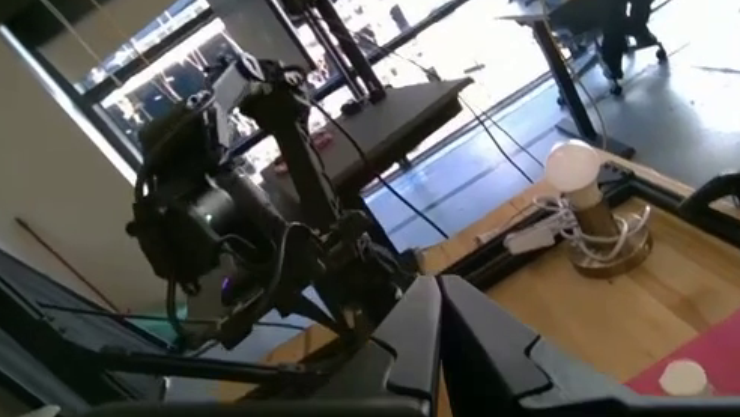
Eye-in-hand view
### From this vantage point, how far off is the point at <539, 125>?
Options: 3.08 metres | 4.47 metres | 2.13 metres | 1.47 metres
3.08 metres

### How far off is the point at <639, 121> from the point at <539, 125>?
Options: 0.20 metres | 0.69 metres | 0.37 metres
0.69 metres

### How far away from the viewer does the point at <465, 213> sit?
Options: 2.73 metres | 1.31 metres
2.73 metres

